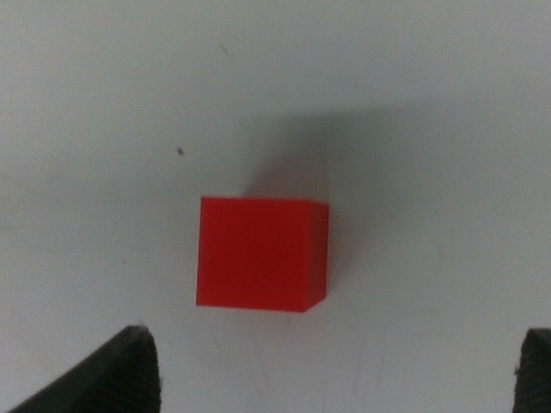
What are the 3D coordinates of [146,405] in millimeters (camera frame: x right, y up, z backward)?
(-24, -38, -114)

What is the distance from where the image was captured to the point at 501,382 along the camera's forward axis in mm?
277

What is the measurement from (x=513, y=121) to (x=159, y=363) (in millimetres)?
218

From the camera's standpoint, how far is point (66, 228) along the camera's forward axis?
1.115ft

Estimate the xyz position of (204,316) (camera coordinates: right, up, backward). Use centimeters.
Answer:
(-3.7, -5.7, -31.3)

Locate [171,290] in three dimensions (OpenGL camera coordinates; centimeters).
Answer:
(-5.6, -4.5, -32.3)

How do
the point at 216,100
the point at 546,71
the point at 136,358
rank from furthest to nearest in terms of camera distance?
the point at 216,100, the point at 546,71, the point at 136,358

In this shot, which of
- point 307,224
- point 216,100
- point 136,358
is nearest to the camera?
point 136,358

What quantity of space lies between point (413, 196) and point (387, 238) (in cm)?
2.5

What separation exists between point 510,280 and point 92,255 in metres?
0.220

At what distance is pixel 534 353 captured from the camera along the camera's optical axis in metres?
0.107

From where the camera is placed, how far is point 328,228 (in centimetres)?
29.8

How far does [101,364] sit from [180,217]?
230mm

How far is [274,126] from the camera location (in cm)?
31.2

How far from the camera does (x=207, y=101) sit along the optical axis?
1.053 feet

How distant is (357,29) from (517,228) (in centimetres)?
12.7

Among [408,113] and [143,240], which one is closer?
[408,113]

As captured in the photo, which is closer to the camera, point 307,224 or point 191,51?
point 307,224

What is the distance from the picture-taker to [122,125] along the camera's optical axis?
0.333 m

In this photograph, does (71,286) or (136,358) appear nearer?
(136,358)

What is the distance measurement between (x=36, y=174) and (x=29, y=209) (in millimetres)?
20

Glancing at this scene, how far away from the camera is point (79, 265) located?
0.337 m

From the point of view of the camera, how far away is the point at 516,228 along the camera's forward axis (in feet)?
0.907
